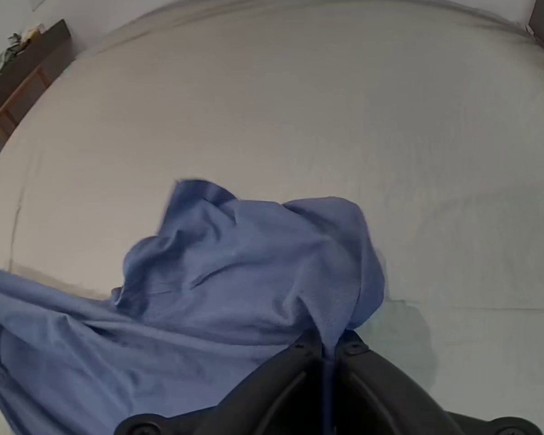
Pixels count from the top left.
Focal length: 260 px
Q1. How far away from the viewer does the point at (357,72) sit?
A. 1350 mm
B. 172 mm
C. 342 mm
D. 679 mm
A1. C

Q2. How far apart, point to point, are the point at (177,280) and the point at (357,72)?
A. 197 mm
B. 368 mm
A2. B

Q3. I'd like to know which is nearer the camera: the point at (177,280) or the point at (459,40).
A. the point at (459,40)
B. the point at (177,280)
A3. B

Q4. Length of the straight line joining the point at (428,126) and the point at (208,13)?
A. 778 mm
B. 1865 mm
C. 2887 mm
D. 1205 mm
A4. A

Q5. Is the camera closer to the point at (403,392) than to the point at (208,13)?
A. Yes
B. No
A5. A

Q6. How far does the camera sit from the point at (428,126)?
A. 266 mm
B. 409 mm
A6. A

